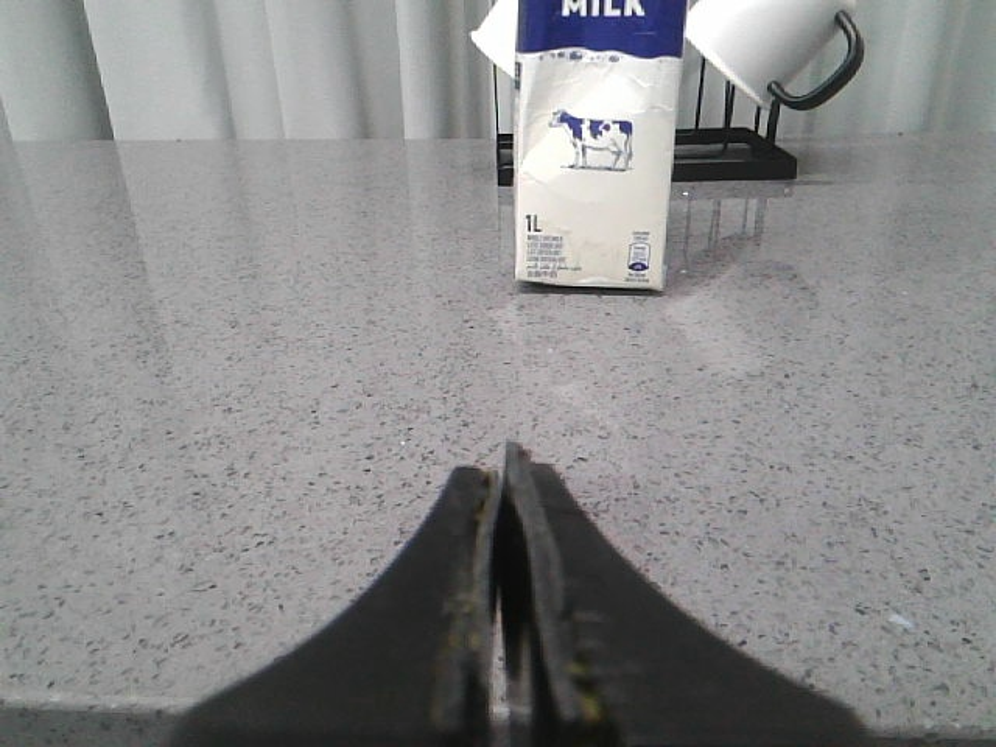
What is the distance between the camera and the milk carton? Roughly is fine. 13 in
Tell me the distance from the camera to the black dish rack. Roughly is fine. 25 in
